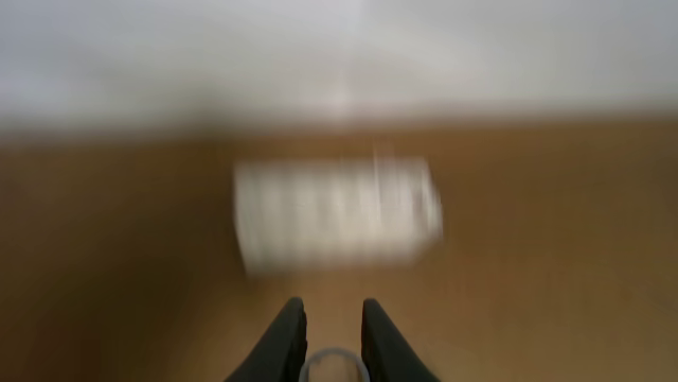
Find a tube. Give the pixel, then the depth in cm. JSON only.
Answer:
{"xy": [331, 365], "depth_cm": 31.8}

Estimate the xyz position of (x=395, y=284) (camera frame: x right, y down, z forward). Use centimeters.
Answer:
(6.8, 9.8, 36.2)

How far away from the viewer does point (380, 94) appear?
17.33 inches

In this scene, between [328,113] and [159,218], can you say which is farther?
[328,113]

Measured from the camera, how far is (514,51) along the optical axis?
406 mm

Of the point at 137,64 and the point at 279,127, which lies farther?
the point at 279,127

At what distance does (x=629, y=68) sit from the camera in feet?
1.536

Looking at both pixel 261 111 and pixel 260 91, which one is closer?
pixel 260 91

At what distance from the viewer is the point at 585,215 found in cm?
43.5

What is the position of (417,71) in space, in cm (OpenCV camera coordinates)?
(10.4, -14.5, 41.3)

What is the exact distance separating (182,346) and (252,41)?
29.8cm

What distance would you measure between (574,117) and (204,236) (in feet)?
1.780

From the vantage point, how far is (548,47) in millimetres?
407

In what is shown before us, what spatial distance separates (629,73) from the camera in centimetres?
48.1

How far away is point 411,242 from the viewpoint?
385 mm

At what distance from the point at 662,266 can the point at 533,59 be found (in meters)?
0.299

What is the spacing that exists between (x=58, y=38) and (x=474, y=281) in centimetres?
47.6

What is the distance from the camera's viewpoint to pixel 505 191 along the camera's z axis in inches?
17.09
